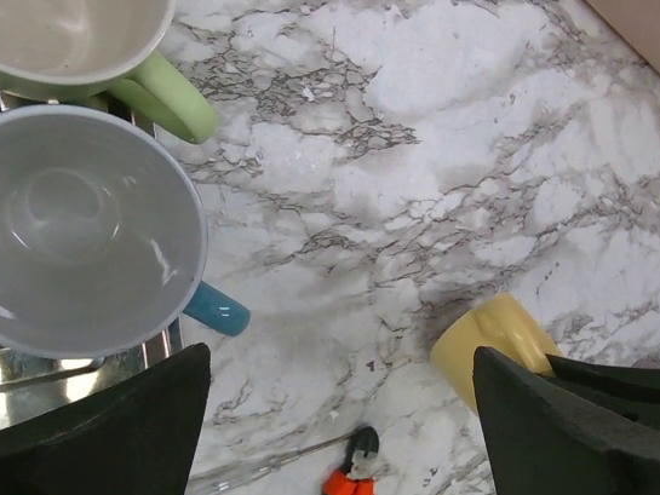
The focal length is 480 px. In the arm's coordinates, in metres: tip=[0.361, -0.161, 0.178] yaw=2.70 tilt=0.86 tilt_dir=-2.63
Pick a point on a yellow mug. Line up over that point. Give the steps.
Yellow mug: at (499, 323)
Going straight down, the gripper lands at: (249, 309)
Error right in the picture ≈ 0.169 m
Error up in the picture ≈ -0.033 m
Picture right, in the arm's axes = (cos(yaw), sin(yaw)) = (cos(2.70), sin(2.70)) = (-0.904, 0.427)
Picture up, in the arm's axes = (-sin(yaw), cos(yaw)) = (-0.427, -0.904)
Move = error right × picture right + error up × picture up = 0.169 × (-0.904, 0.427) + (-0.033) × (-0.427, -0.904) = (-0.139, 0.102) m
Target = tip + move = (0.361, -0.161) + (-0.139, 0.102) = (0.222, -0.059) m
Distance to move = √((-0.139)² + 0.102²) = 0.172 m
Lined up to begin with (within 0.02 m)? 0.172 ≥ 0.02, so no
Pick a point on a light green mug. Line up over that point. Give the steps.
Light green mug: at (56, 49)
Going straight down, the gripper lands at: (249, 309)
Error right in the picture ≈ -0.059 m
Error up in the picture ≈ 0.117 m
Picture right, in the arm's axes = (cos(yaw), sin(yaw)) = (cos(2.70), sin(2.70)) = (-0.904, 0.427)
Picture up, in the arm's axes = (-sin(yaw), cos(yaw)) = (-0.427, -0.904)
Move = error right × picture right + error up × picture up = -0.059 × (-0.904, 0.427) + 0.117 × (-0.427, -0.904) = (0.003, -0.131) m
Target = tip + move = (0.361, -0.161) + (0.003, -0.131) = (0.364, -0.292) m
Distance to move = √(0.003² + (-0.131)²) = 0.131 m
Lined up to begin with (within 0.02 m)? 0.131 ≥ 0.02, so no
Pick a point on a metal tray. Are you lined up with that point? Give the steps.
Metal tray: at (15, 386)
Going straight down, the gripper lands at: (249, 309)
Error right in the picture ≈ -0.095 m
Error up in the picture ≈ -0.044 m
Picture right, in the arm's axes = (cos(yaw), sin(yaw)) = (cos(2.70), sin(2.70)) = (-0.904, 0.427)
Picture up, in the arm's axes = (-sin(yaw), cos(yaw)) = (-0.427, -0.904)
Move = error right × picture right + error up × picture up = -0.095 × (-0.904, 0.427) + (-0.044) × (-0.427, -0.904) = (0.105, -0.001) m
Target = tip + move = (0.361, -0.161) + (0.105, -0.001) = (0.466, -0.162) m
Distance to move = √(0.105² + (-0.001)²) = 0.105 m
Lined up (within 0.02 m)? 0.105 ≥ 0.02, so no
